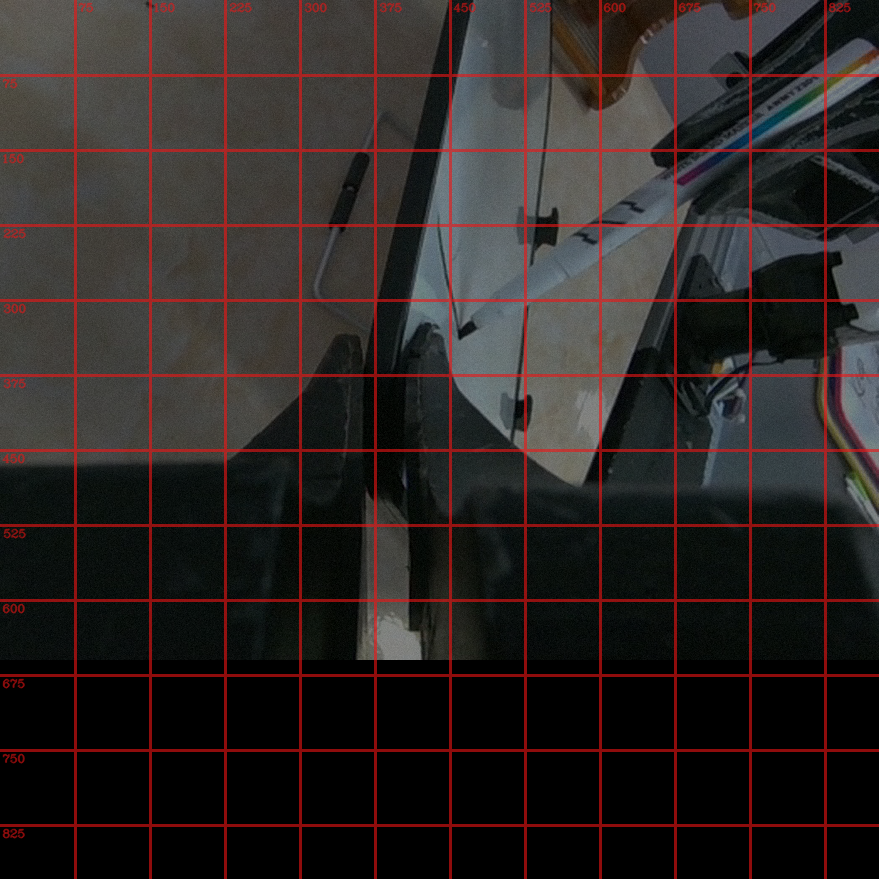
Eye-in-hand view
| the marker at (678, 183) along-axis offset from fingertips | 1.8 inches |
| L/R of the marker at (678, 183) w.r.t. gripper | right |
